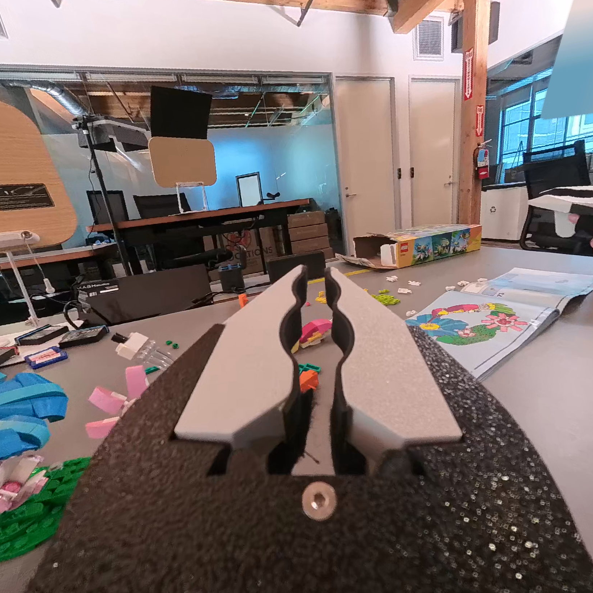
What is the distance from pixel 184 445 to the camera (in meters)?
0.06

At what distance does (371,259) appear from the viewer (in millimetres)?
759

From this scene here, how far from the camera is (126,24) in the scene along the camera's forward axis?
3119mm

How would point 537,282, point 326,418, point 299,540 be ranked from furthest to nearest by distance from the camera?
point 537,282
point 326,418
point 299,540

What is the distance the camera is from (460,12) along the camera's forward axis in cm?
396.4

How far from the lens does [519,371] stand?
0.24 m

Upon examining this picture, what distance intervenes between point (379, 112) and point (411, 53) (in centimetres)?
88.1

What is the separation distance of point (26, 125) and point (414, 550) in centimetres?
73.0

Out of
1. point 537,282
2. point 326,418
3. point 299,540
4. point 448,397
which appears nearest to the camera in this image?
point 299,540

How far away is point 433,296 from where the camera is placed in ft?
1.45

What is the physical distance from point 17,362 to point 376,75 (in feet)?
16.27

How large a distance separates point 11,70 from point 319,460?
14.941 feet

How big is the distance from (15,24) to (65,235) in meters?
4.03

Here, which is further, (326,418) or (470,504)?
(326,418)

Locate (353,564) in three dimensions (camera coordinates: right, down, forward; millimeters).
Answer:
(9, 39, 42)

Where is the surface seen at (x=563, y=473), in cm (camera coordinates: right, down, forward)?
(15.1, 9.9, 15.1)

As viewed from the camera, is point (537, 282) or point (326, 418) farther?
point (537, 282)

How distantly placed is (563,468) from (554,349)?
0.502 ft

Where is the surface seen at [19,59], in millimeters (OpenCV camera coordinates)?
(-2592, -2235, 2982)

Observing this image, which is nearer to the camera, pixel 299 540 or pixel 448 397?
pixel 299 540

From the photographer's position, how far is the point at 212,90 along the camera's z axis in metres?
3.65

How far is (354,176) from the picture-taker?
429.8 cm

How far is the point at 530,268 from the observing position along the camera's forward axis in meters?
0.51
